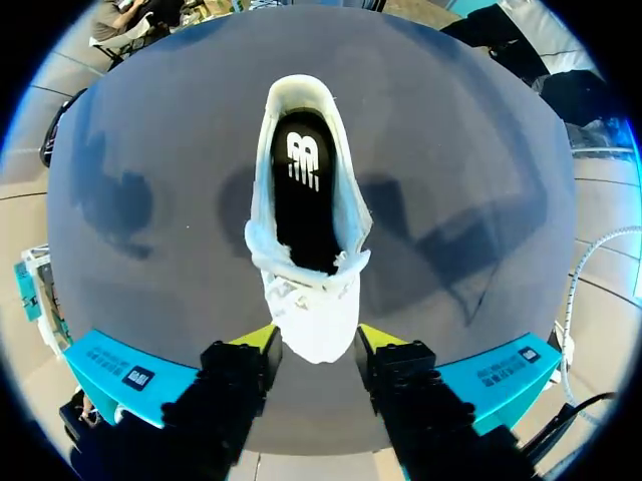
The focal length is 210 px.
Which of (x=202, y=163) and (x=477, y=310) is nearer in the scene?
(x=202, y=163)

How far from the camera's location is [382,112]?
22.5 cm

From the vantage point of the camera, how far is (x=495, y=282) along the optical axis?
0.272 m

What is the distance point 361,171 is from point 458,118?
0.192 metres

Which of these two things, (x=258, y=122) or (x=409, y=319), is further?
(x=409, y=319)

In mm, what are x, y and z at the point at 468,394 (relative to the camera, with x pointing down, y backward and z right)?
(238, -210, 239)

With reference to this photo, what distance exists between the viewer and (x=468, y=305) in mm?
275

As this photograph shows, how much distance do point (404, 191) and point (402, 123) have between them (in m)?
0.093

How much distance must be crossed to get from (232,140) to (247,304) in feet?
0.692

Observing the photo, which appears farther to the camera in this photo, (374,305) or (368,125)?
(374,305)

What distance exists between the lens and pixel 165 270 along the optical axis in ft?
0.816

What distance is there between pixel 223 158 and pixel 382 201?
0.204m

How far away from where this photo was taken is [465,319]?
0.918 feet

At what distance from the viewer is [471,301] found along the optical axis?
0.901 feet

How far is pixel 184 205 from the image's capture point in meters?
0.236

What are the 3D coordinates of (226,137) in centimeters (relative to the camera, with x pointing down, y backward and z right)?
(-13.6, -22.4, -11.7)

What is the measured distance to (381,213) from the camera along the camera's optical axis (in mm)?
247

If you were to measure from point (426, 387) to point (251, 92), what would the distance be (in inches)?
12.74

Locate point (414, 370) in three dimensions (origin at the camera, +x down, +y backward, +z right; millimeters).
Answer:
(51, -69, 39)

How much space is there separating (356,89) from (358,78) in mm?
21

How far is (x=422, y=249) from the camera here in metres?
0.256
